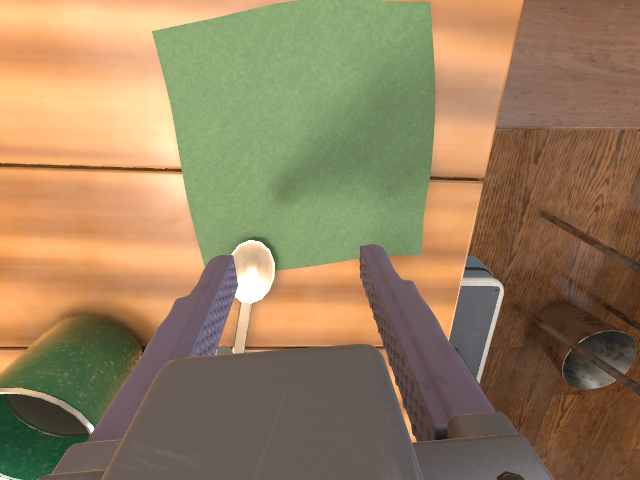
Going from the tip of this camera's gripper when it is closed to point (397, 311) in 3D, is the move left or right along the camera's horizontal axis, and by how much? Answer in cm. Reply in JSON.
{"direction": "right", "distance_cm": 3.5}

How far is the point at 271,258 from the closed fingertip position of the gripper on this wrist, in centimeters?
9.4

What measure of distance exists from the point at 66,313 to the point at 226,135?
0.633 feet

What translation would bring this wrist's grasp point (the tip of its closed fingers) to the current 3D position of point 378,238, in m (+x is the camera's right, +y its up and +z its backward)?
(0.055, 0.013, -0.097)

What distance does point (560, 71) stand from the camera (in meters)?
0.522

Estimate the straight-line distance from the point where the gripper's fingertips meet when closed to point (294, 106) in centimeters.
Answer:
11.5

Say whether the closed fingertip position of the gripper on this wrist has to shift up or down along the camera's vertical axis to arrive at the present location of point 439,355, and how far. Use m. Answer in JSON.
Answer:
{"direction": "down", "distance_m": 0.018}

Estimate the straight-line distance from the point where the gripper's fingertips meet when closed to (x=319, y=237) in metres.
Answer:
0.096

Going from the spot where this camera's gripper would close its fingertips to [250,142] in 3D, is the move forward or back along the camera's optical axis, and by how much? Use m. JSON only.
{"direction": "forward", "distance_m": 0.066}

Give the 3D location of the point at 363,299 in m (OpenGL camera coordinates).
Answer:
(0.035, -0.049, -0.285)

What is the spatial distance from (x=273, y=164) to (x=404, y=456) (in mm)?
223

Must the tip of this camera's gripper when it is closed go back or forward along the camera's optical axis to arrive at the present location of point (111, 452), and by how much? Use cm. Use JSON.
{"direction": "back", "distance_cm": 10.0}

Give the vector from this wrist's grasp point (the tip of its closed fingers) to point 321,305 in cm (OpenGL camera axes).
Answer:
(1.2, -4.1, -11.8)

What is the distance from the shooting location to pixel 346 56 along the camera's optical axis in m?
0.217

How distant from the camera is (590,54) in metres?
0.515

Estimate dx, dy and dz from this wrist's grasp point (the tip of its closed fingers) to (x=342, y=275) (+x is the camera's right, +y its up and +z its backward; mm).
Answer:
(28, -16, -108)

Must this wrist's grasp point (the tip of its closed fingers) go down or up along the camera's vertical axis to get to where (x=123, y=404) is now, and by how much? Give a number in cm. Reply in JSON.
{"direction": "down", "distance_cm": 2.6}

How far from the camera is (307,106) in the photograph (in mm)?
227

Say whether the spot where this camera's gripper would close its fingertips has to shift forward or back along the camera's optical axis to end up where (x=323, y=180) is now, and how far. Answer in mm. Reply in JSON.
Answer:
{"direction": "forward", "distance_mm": 78}

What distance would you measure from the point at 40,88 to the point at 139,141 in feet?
0.205
